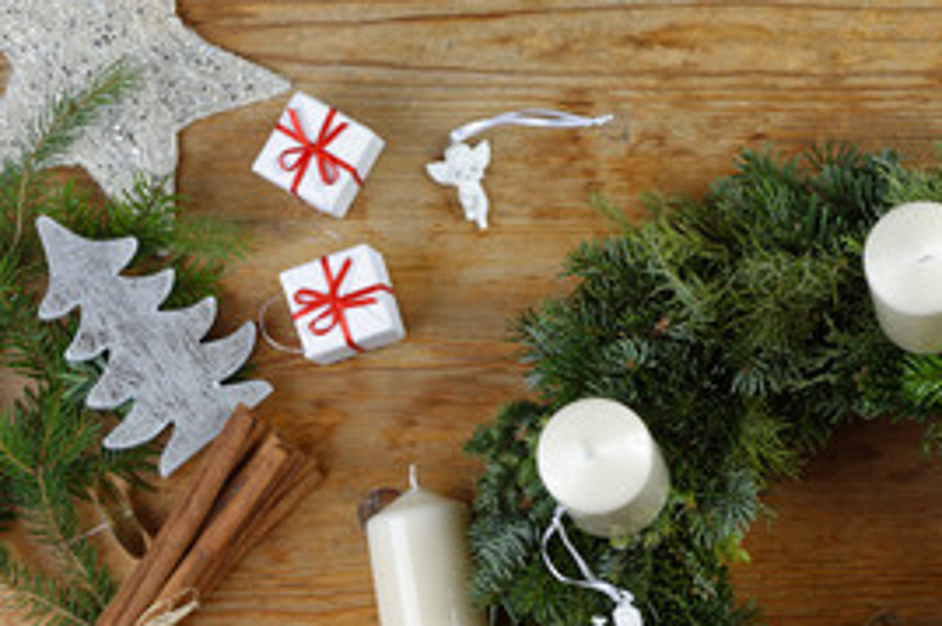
Lengthwise, the carved fir tree ornament located at x=145, y=344 comes in at around 13.4 cm.
The width across the carved fir tree ornament located at x=145, y=344 works out to 7.9 cm.
Seen from the camera, the cinnamon stick bundle lies at a depth of 82.2 cm.
In this image, the depth of the evergreen wreath is roughly 75.3 cm.
